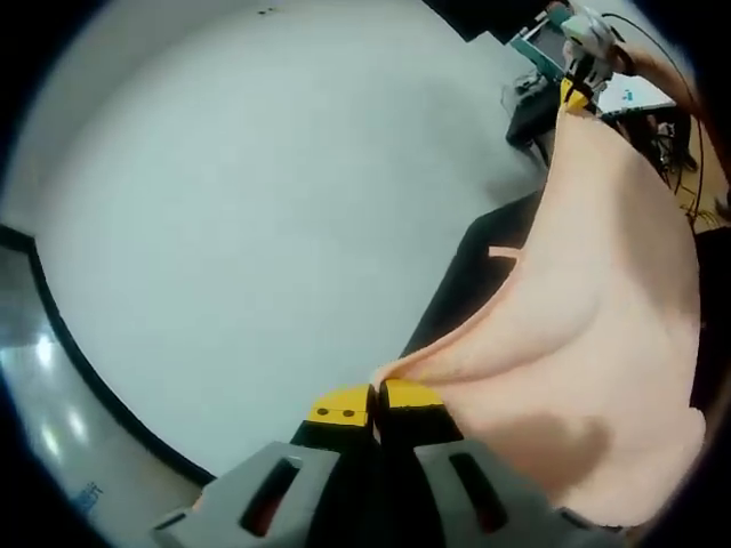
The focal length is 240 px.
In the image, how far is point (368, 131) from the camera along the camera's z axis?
2.457 ft

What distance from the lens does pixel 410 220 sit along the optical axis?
2.508ft

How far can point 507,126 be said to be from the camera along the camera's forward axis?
1121 millimetres

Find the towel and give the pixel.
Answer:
[605,331]

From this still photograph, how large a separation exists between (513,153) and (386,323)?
119.9 centimetres

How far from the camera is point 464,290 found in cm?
61.2

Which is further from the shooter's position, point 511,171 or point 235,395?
point 511,171

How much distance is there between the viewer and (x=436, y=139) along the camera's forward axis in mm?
862

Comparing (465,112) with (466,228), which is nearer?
(466,228)

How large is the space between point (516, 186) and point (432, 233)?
684 millimetres

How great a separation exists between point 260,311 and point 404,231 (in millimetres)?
488

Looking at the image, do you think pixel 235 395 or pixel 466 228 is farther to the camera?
pixel 466 228

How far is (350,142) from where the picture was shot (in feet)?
2.362

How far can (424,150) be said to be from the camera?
0.828m

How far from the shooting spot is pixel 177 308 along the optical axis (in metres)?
0.487

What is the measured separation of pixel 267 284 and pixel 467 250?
1.978 feet

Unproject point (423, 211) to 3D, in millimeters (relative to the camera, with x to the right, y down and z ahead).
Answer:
(176, -213, 787)

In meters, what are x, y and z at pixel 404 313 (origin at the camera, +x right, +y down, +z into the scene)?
(0.102, 0.117, 0.720)

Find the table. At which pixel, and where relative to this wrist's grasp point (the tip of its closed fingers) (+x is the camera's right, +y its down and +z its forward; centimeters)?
[229,194], offset (-39.8, -27.6, 44.5)
